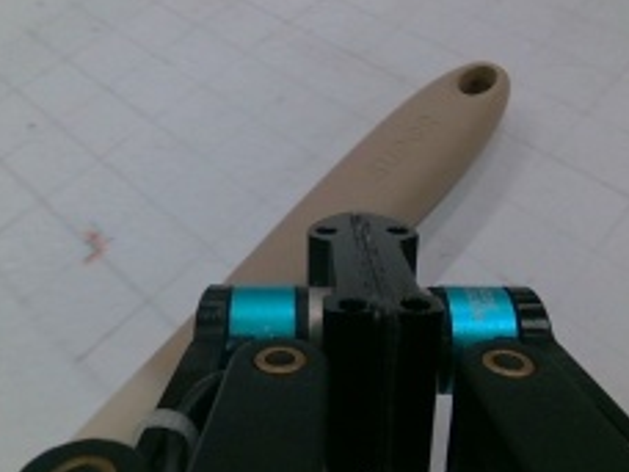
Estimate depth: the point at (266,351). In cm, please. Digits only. 6.9
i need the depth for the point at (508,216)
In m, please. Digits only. 0.149
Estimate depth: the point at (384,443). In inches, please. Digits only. 3.0
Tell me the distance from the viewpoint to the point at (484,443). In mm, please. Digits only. 63
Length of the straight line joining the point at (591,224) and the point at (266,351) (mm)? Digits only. 108
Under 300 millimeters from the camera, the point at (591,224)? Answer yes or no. yes
